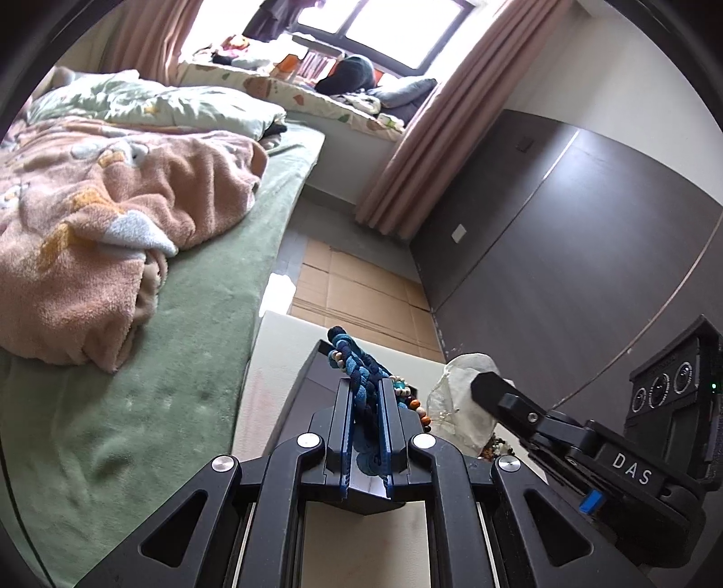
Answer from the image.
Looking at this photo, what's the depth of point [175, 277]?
260 mm.
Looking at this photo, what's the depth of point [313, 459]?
75 mm.
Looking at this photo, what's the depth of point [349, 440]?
85 mm.
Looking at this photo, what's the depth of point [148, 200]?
225 mm.
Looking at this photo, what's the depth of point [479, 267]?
1155 mm.
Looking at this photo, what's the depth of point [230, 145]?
425 mm.
